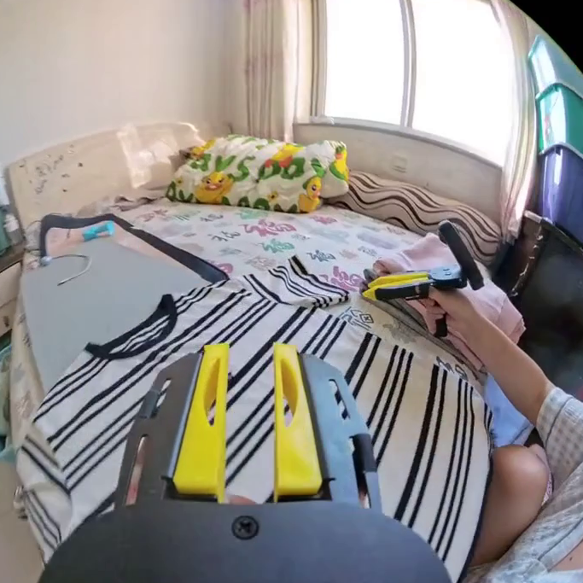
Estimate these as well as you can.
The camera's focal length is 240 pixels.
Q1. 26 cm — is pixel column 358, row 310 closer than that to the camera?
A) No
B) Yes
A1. A

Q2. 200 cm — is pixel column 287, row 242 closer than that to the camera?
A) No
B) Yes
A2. B

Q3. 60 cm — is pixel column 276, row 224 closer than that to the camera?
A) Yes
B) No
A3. B

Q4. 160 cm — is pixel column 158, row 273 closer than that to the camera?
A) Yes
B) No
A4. A

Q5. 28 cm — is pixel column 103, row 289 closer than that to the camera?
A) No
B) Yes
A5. A

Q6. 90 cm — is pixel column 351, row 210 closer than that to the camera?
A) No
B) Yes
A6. A

